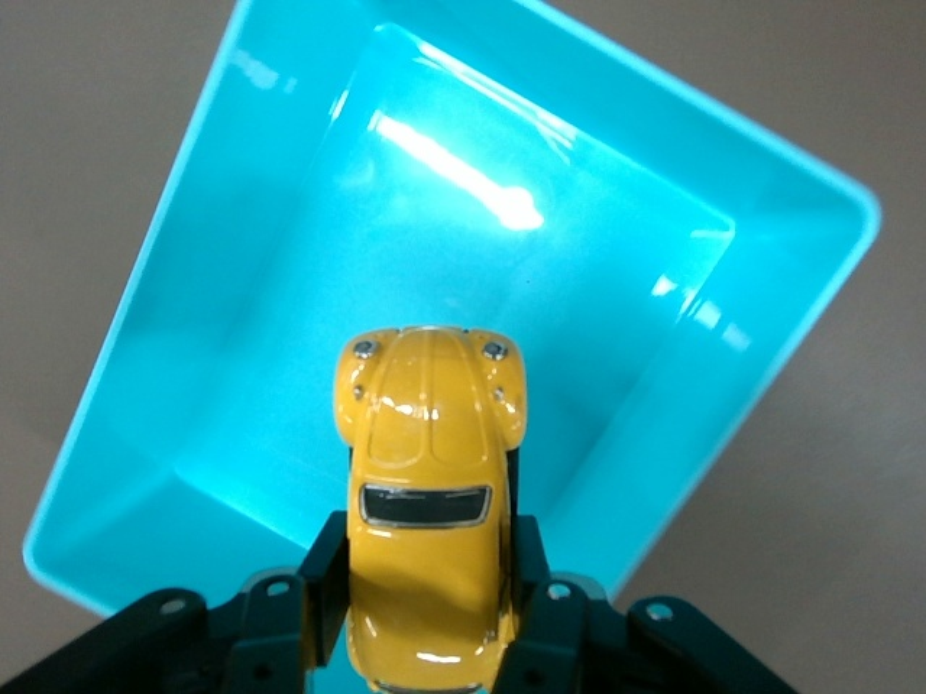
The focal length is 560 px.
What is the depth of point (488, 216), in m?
0.307
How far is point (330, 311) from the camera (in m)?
0.324
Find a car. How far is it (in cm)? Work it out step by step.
Pixel: (430, 493)
Edge pixels: (347, 510), (512, 510)
Span in the image = 512 − 347 = 165 px
Physical span ≈ 3.9 cm
Depth = focal length × physical span ÷ span in the image = 560 × 3.9 ÷ 165 = 13.2 cm
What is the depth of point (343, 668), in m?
0.294
